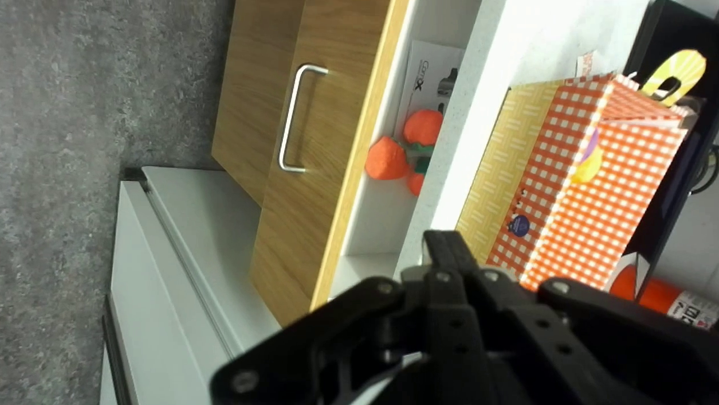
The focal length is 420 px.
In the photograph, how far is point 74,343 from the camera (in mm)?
1174

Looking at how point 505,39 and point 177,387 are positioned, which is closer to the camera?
point 505,39

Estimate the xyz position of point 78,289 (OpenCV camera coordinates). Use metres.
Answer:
(-0.746, 0.233, 1.124)

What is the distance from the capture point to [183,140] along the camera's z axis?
1122mm

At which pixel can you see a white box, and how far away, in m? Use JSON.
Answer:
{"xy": [429, 80], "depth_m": 0.555}

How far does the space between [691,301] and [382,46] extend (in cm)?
78.3

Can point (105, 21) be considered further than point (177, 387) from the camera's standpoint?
Yes

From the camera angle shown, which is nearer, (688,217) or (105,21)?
(688,217)

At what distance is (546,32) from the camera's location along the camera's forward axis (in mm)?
412

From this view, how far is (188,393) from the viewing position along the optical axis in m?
0.527

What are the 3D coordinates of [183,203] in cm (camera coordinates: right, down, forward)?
(-38.4, 0.3, 91.8)

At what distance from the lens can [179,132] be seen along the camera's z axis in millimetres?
1108

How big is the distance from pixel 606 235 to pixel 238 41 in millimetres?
819

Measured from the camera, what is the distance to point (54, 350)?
1152mm

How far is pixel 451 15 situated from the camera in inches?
20.53

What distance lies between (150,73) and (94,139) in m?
0.206

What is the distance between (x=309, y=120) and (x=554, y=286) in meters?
0.352

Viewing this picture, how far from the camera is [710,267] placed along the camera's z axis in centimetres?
75.6
